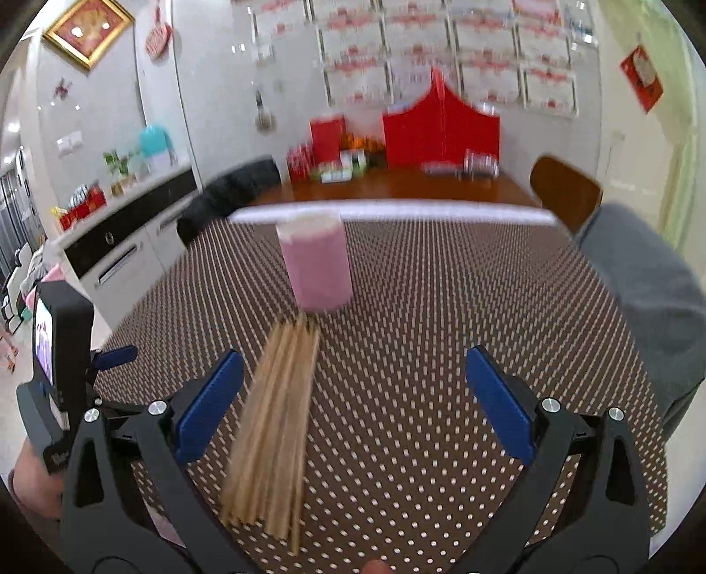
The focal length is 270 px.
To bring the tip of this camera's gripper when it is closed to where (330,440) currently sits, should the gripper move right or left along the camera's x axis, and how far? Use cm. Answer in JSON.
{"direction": "left", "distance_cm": 2.2}

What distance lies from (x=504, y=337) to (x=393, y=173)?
71.2cm

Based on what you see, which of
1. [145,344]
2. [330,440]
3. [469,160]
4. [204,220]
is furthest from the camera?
[469,160]

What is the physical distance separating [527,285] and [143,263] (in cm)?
142.3

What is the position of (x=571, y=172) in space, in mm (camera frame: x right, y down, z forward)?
(684, -314, 614)

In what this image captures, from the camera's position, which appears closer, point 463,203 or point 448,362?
point 448,362

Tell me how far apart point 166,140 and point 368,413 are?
5.594 feet

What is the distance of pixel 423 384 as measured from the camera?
246mm

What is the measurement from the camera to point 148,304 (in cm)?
40.3

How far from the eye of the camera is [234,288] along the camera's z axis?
1.370ft

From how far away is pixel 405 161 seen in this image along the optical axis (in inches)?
35.76

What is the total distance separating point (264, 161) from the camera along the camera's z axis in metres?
0.97

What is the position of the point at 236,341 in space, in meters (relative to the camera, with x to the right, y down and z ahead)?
(-0.152, 0.089, 0.321)

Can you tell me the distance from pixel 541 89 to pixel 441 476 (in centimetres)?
128.1

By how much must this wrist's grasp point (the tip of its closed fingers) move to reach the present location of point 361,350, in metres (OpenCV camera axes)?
(0.007, 0.050, 0.163)

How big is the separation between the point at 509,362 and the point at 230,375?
26.6 centimetres

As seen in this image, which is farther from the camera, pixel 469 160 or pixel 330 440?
pixel 469 160

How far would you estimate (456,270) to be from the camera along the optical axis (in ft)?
1.27

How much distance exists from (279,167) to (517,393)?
133.2cm

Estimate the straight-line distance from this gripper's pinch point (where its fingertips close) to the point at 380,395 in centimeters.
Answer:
14.2

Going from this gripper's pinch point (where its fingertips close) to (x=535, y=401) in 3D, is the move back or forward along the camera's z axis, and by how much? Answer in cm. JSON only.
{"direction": "back", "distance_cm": 6.2}

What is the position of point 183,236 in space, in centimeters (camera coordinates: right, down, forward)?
(-51.4, -11.0, 70.1)

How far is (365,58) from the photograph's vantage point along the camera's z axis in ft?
2.79

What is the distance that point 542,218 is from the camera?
0.49 m

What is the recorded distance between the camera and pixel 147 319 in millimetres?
369

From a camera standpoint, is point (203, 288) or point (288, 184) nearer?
point (203, 288)

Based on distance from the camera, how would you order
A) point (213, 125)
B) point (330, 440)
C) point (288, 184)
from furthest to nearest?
point (213, 125), point (288, 184), point (330, 440)
